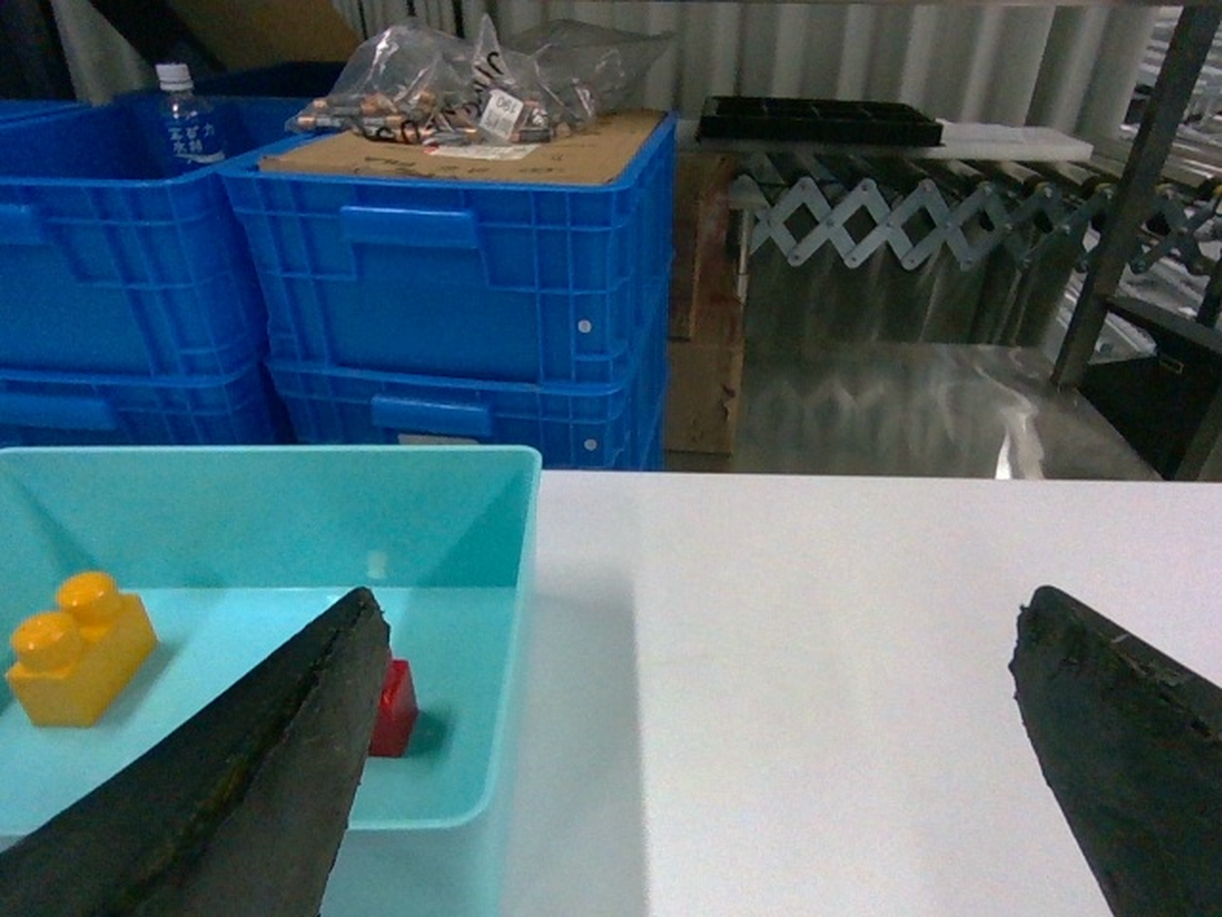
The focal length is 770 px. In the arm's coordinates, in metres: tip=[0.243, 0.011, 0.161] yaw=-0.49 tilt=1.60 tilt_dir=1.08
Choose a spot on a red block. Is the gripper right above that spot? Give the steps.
Red block: at (396, 709)
Spot straight below the gripper: below the picture
Error right in the picture ≈ -0.117 m
Error up in the picture ≈ 0.185 m
Picture right, in the arm's axes = (cos(yaw), sin(yaw)) = (cos(-0.49), sin(-0.49)) = (0.882, -0.471)
Picture up, in the arm's axes = (-sin(yaw), cos(yaw)) = (0.471, 0.882)
Move = error right × picture right + error up × picture up = -0.117 × (0.882, -0.471) + 0.185 × (0.471, 0.882) = (-0.016, 0.218) m
New position = tip + move = (0.243, 0.011) + (-0.016, 0.218) = (0.227, 0.229) m
Length of the move = √((-0.016)² + 0.218²) = 0.219 m
Lined up (within 0.02 m)? 0.219 ≥ 0.02, so no
